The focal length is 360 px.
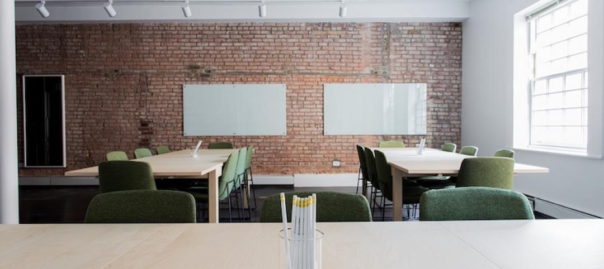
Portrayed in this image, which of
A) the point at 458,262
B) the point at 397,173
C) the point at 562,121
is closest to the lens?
the point at 458,262

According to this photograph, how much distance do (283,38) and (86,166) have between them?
4.73 meters

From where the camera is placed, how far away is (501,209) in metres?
1.71

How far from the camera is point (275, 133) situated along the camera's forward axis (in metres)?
7.29

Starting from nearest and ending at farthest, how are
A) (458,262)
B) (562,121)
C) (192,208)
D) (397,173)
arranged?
(458,262)
(192,208)
(397,173)
(562,121)

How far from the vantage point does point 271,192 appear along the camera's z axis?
21.5 ft

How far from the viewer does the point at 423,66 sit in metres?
7.29

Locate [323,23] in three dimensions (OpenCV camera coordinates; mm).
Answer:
(429, -2214, 7246)

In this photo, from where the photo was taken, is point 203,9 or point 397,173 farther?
point 203,9

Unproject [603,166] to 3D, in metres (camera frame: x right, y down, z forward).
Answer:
(3.35, 0.35, 4.04)

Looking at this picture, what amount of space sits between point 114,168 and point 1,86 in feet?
3.72

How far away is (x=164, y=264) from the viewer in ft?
3.54

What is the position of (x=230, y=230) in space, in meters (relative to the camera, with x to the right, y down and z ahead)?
(-0.29, 0.38, 1.45)

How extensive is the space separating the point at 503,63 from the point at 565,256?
559cm

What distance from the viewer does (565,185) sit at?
15.1 ft

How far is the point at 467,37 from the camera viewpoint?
7.08 m

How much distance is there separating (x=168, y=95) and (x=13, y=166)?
4.28 m

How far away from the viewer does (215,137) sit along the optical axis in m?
7.33

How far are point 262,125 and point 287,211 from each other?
5655 mm

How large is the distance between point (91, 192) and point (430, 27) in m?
7.25

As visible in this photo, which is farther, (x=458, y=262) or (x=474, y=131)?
(x=474, y=131)

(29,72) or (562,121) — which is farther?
(29,72)

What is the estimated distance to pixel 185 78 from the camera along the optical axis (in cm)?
723
